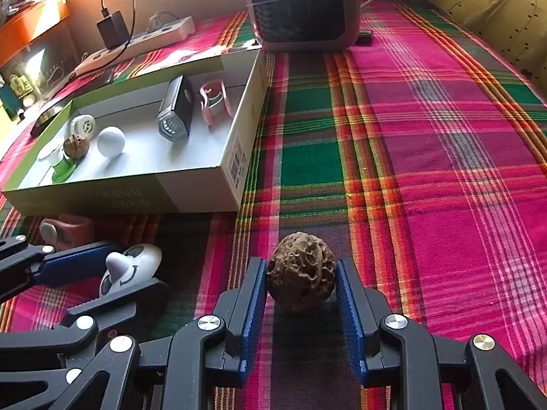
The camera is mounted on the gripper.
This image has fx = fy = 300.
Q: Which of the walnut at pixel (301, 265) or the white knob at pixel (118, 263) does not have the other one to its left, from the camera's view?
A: The white knob.
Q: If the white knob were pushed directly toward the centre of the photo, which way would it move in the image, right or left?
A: Right.
